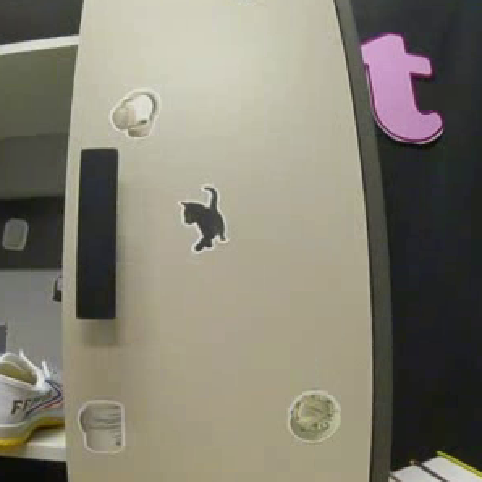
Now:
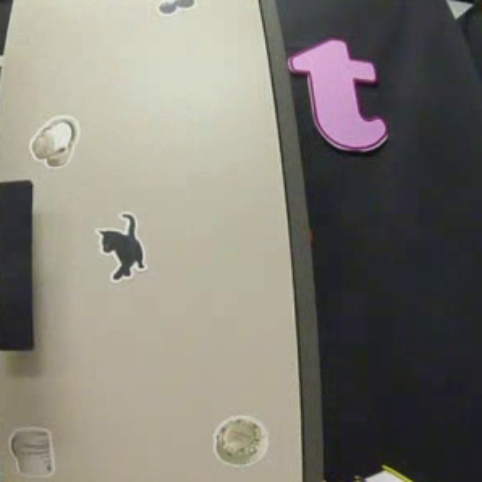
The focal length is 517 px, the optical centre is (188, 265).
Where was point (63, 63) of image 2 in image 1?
[142, 41]
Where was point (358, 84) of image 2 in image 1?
[414, 78]
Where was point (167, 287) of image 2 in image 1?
[246, 260]
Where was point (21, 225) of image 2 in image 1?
[106, 194]
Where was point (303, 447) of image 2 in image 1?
[373, 423]
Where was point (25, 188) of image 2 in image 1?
[109, 156]
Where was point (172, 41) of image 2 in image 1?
[249, 23]
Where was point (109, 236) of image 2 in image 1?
[191, 208]
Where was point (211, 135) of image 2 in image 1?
[290, 114]
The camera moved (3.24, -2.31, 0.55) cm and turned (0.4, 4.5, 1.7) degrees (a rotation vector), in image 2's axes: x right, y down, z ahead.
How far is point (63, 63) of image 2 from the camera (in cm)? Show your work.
Same point in image 1: (142, 41)
Lens distortion: too large to triangulate
Depth: about 45.5 cm
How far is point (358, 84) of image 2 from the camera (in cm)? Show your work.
Same point in image 1: (414, 78)
Lens distortion: too large to triangulate
Depth: about 94.9 cm
